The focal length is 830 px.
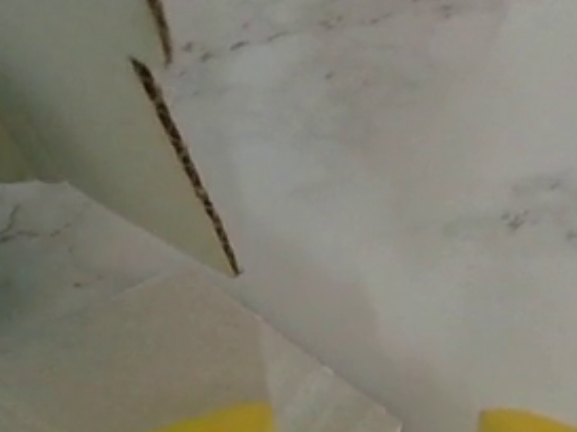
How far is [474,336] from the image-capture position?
10.7 centimetres

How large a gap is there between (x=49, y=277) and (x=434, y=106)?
0.190 feet

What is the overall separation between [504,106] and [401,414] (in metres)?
0.049

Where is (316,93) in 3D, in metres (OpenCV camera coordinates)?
(0.004, -0.018, 0.119)

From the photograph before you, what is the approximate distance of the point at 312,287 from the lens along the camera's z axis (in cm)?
10.8

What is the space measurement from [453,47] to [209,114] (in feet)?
0.128

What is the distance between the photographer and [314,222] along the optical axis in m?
0.111

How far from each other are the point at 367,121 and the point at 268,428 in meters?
0.048

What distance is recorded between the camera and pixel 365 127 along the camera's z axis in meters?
0.117

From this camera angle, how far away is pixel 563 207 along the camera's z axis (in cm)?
11.5

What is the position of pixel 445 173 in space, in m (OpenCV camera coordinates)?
(0.022, -0.006, 0.116)

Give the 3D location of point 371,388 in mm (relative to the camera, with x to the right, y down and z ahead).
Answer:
(11, 21, 103)

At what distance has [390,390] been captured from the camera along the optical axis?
0.103 metres

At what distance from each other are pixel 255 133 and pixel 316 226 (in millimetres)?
16

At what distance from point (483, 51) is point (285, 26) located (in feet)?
0.100

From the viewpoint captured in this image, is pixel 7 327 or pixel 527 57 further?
pixel 527 57

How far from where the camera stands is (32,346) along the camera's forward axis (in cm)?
10.2

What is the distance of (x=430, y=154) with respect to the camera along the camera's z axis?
0.382 feet

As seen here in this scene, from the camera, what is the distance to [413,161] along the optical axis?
11.6 centimetres
